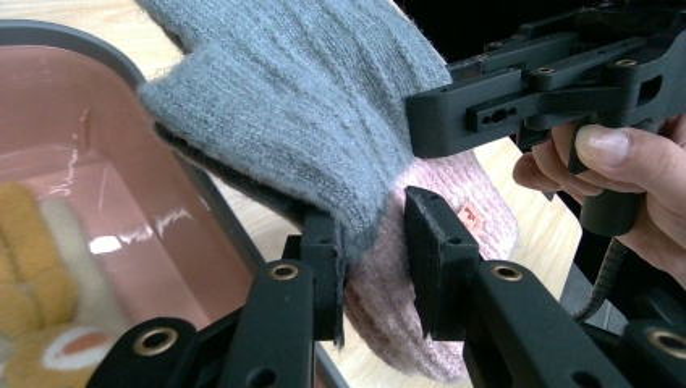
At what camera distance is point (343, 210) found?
0.286 ft

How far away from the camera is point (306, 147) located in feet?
0.284

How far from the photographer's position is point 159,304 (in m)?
0.208

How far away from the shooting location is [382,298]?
8.9 cm

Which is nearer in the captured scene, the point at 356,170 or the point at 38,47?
the point at 356,170

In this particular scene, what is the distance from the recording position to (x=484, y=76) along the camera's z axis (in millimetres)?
121

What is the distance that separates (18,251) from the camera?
171 mm

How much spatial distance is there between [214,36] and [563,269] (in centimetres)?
52.9

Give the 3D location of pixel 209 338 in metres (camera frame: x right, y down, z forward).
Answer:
(-0.023, 0.026, 0.062)

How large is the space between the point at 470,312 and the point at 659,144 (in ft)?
0.383

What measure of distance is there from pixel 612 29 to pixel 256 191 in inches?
6.21

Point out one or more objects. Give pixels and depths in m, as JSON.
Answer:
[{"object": "yellow-and-white plush toy", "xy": [33, 322], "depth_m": 0.150}]

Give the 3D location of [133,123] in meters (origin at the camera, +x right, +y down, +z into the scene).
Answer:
(-0.115, -0.039, 0.192)

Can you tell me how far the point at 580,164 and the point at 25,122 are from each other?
28.5cm

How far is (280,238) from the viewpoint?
0.277 meters

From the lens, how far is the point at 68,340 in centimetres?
14.3

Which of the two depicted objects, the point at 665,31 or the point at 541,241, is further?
the point at 541,241

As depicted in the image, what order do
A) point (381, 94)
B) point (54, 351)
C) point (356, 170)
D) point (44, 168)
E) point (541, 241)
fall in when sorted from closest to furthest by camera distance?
point (356, 170)
point (381, 94)
point (54, 351)
point (44, 168)
point (541, 241)
